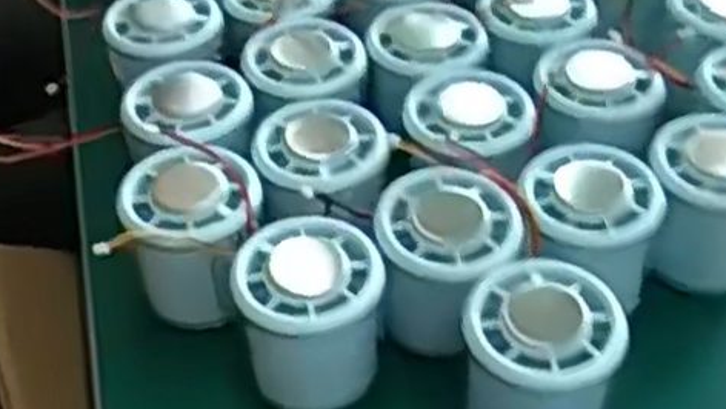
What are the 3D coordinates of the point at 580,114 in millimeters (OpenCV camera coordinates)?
(96, -40, 476)

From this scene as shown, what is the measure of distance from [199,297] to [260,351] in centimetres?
5.6

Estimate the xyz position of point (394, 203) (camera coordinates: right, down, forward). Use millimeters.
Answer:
(13, 0, 433)

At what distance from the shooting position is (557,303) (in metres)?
0.388

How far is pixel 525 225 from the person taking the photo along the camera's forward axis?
0.421m

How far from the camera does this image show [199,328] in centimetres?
46.0

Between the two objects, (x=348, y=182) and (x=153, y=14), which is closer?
(x=348, y=182)

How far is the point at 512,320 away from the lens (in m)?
0.385

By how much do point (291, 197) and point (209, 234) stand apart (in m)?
0.037

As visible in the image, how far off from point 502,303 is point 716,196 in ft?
0.347

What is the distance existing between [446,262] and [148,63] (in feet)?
0.611

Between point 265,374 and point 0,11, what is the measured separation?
686 millimetres

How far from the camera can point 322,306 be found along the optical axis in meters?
0.397

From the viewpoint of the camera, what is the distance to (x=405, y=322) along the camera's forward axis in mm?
428

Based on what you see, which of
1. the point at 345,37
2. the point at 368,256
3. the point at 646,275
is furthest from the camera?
the point at 345,37

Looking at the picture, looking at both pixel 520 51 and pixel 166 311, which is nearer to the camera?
pixel 166 311

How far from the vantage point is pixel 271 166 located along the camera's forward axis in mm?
450

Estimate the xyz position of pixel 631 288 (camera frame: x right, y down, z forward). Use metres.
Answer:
(0.112, 0.035, 0.453)

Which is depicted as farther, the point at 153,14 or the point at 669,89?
the point at 153,14

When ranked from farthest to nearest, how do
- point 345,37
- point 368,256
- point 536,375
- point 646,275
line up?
point 345,37, point 646,275, point 368,256, point 536,375

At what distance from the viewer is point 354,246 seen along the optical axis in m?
0.419

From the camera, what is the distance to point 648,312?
465 millimetres

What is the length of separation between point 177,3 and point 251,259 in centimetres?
18.1
